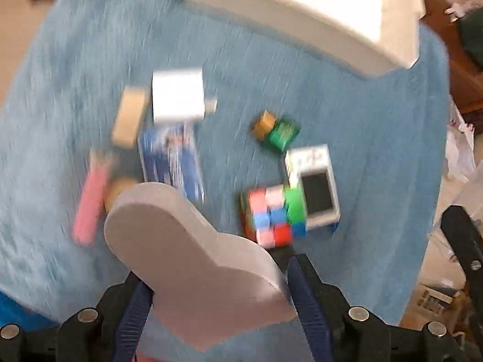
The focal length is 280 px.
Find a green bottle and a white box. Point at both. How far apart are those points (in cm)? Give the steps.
Green bottle: pixel (277, 130), depth ≈ 29.9 cm
White box: pixel (177, 95), depth ≈ 29.3 cm
Difference across the image ≈ 11.6 cm
Depth difference = 29.9 - 29.3 = 0.6 cm
Straight-line distance = √(difference across the image² + depth difference²) = √(11.6² + 0.6²) = 11.6 cm
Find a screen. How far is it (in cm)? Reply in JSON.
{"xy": [316, 189], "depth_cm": 31.9}
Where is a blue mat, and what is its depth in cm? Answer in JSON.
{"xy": [371, 139], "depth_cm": 34.9}
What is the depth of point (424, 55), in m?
0.364
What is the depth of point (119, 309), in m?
0.078
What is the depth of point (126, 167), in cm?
31.3
